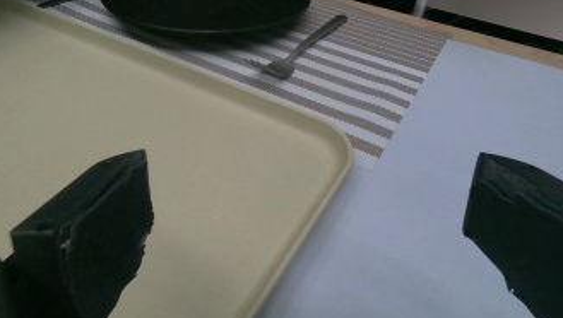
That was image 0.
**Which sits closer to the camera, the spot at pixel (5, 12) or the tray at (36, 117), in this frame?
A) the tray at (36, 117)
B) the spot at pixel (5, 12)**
A

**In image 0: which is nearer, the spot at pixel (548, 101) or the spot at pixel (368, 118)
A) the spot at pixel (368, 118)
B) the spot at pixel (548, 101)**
A

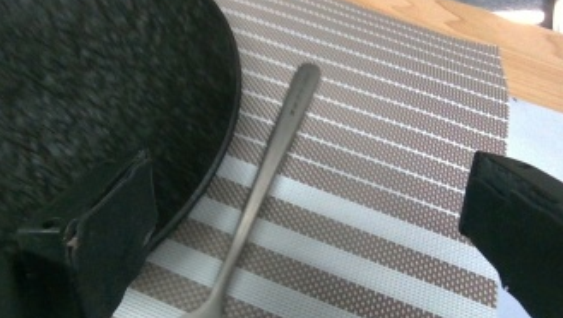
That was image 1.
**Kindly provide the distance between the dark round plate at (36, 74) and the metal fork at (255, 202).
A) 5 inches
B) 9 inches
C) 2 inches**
A

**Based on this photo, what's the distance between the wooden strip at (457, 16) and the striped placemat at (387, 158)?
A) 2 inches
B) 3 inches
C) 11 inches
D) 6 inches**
D

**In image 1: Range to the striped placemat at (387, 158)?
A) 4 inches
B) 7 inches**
B

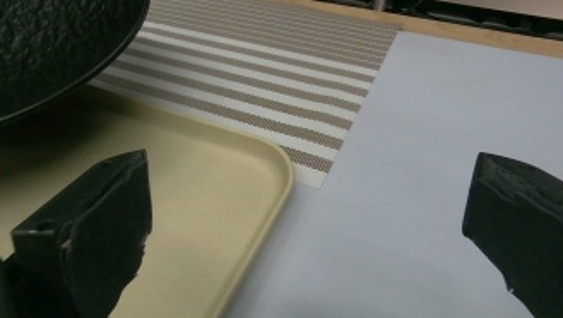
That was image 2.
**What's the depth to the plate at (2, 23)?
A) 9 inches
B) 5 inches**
A

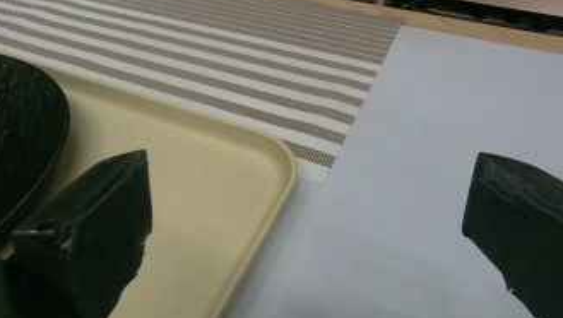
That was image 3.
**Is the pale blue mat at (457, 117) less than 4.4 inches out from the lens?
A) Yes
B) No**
B

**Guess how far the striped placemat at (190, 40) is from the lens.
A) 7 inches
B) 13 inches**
B

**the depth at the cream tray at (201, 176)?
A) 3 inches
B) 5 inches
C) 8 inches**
C

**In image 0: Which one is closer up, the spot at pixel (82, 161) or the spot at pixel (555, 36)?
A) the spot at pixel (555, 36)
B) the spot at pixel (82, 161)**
B

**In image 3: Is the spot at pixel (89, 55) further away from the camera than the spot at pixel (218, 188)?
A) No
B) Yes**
B

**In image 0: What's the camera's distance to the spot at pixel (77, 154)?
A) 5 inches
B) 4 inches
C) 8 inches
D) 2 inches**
C

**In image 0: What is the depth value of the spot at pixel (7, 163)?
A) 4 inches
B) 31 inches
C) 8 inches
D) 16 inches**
C

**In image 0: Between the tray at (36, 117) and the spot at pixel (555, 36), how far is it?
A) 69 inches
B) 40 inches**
A

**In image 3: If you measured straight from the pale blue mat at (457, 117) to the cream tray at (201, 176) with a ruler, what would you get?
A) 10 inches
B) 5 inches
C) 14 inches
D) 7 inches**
D

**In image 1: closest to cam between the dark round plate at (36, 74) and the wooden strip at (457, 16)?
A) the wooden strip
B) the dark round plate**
B

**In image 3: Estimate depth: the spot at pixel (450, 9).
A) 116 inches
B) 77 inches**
B

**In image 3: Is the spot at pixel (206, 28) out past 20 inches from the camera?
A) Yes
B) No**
B

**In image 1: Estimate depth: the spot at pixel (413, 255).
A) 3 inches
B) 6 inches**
B

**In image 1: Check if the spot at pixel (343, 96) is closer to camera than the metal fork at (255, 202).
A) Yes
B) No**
B

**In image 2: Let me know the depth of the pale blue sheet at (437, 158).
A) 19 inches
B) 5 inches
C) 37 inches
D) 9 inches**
D

